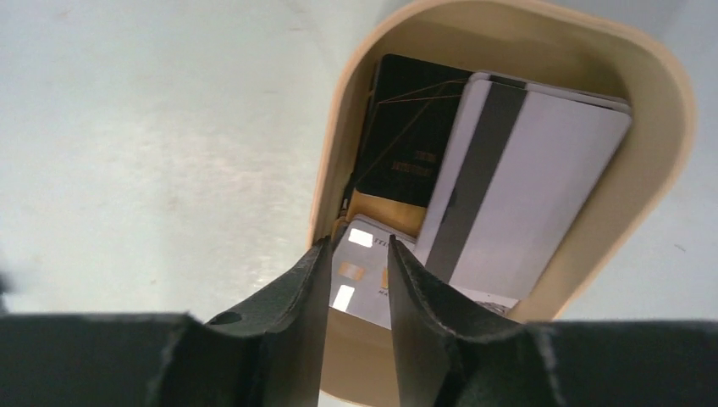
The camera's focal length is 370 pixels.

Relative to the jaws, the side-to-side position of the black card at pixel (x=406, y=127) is 0.019 metres to the right.
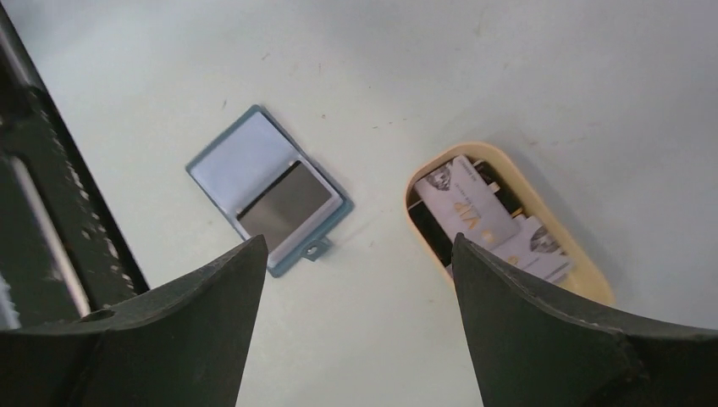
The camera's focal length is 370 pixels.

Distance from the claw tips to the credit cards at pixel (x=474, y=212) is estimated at 0.199 metres.
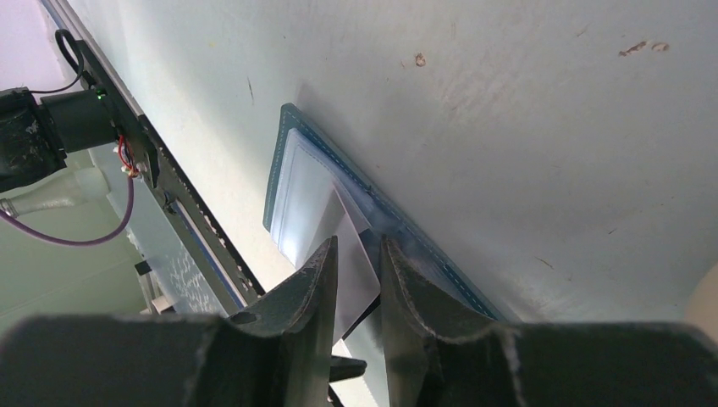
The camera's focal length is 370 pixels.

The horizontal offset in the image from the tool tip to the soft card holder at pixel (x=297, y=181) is 0.030 metres to the left.
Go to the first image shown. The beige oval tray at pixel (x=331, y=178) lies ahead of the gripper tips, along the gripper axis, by 0.015 metres.
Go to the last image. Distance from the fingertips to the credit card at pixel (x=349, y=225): 0.010 metres.
